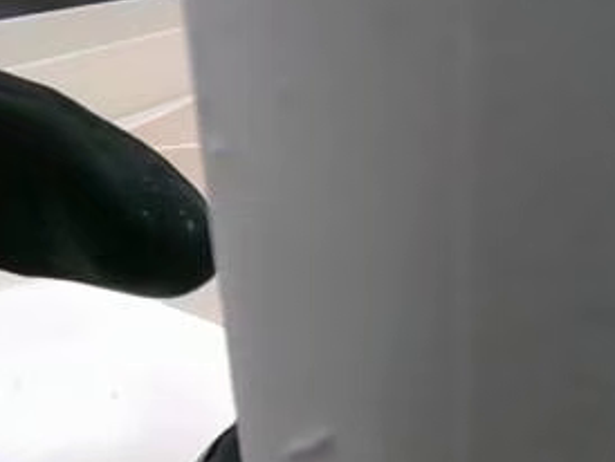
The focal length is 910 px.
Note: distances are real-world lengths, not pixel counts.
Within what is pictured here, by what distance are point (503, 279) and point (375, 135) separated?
10mm

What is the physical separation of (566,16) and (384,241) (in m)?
0.015

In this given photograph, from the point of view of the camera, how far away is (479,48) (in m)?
0.044

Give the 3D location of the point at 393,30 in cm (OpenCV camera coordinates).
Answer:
(0.4, -1.0, 4.6)

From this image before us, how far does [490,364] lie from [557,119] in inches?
0.54

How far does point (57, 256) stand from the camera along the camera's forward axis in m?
0.134

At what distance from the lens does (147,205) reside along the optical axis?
13.1 cm

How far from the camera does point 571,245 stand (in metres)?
0.045

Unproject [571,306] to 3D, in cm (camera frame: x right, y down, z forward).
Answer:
(1.4, 0.4, 4.6)

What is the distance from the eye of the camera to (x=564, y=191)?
0.044 m

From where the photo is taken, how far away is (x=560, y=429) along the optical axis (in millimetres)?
48

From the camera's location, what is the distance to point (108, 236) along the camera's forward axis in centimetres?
13.1

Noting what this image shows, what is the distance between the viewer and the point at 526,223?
0.045m

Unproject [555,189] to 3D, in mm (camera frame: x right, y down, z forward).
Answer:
(12, -2, 45)

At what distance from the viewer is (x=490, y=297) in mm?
47
